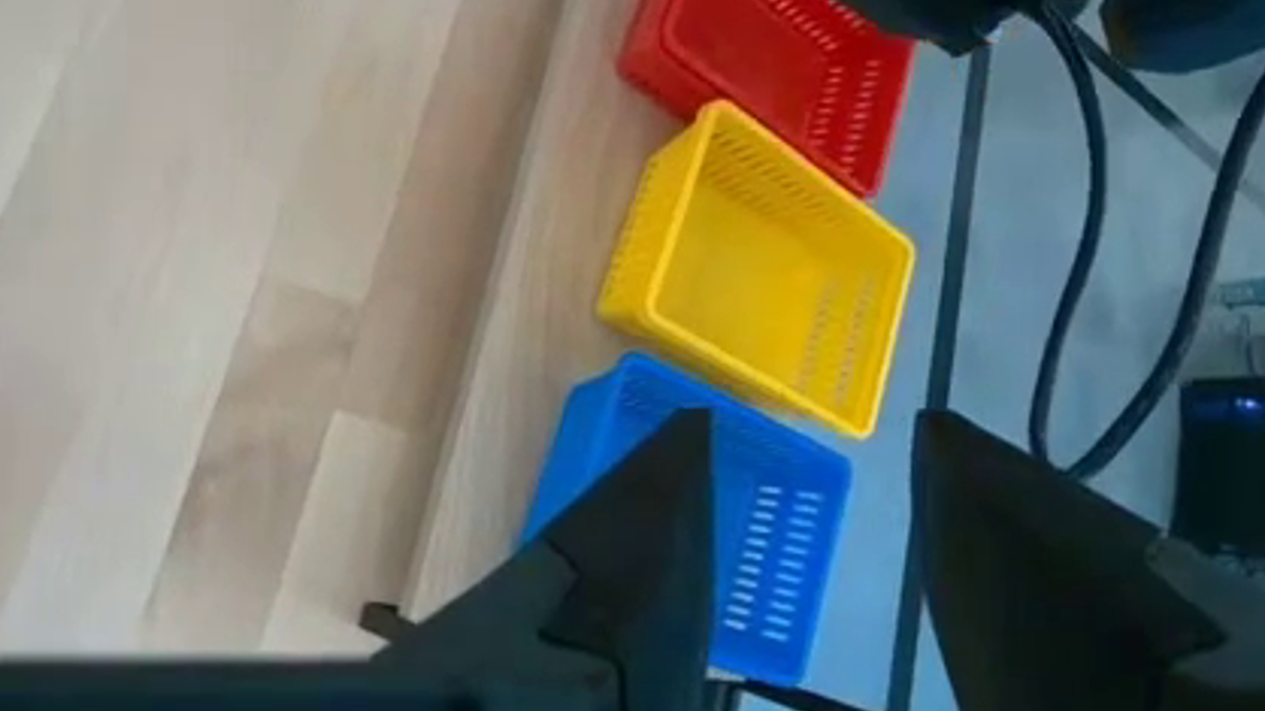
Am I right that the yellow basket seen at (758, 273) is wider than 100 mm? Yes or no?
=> Yes.
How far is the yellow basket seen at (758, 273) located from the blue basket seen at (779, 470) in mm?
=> 105 mm.
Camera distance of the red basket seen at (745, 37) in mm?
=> 546 mm.
